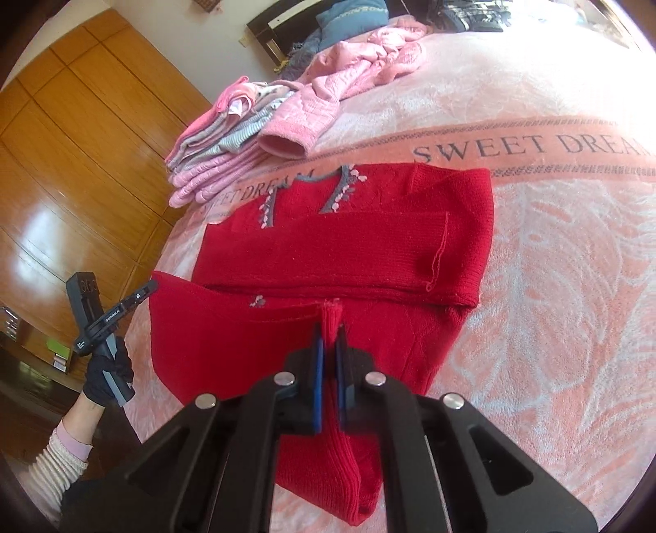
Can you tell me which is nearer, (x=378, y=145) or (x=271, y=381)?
(x=271, y=381)

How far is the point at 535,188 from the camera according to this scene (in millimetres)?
182

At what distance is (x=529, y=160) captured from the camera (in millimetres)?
199

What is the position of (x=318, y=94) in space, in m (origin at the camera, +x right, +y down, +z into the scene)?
(-0.025, -0.403, 0.479)

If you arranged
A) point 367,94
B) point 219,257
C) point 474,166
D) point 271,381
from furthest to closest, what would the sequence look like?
point 367,94 > point 219,257 > point 474,166 > point 271,381

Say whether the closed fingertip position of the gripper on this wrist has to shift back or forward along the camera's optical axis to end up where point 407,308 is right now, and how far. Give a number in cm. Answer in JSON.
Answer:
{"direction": "forward", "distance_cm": 7.4}

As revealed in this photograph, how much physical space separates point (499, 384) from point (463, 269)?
93mm

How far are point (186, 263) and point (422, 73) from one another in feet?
2.372

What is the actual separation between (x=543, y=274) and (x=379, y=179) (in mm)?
220

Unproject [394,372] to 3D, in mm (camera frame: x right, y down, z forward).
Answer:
(51, 81, 180)

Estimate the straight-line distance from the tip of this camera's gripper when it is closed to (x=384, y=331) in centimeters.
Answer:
8.7

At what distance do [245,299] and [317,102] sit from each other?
1.392ft

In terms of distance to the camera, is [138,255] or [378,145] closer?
[378,145]

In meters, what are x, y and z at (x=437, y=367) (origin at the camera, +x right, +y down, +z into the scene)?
(0.081, 0.073, 0.166)

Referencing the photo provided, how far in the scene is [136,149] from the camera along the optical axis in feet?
4.284

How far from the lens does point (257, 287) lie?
305 mm

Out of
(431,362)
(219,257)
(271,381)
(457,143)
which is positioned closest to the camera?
(271,381)

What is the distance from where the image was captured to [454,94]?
0.336 m

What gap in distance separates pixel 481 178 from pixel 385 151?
0.578 ft

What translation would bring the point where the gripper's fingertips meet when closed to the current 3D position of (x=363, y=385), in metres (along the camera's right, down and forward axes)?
(0.010, 0.001, -0.054)

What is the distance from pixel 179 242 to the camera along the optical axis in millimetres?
633

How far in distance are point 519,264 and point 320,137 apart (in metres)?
0.448

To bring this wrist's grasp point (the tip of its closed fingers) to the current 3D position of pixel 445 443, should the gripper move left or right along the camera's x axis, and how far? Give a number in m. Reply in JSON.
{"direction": "right", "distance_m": 0.032}

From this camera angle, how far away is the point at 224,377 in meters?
0.194

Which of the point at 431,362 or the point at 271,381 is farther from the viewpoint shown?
the point at 431,362

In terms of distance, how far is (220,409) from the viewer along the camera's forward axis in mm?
64

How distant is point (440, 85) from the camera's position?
0.372 m
